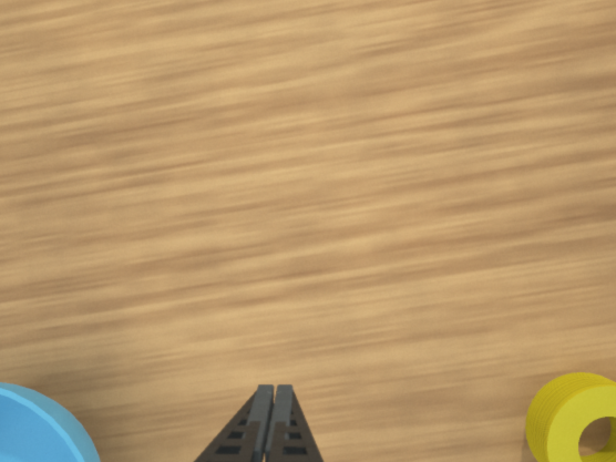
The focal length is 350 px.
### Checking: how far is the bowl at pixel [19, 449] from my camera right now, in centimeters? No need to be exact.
20

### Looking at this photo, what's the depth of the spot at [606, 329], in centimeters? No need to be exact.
20

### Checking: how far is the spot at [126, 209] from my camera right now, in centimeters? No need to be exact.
21

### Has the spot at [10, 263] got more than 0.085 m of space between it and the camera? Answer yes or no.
Yes

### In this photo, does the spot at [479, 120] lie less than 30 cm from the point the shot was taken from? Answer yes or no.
Yes

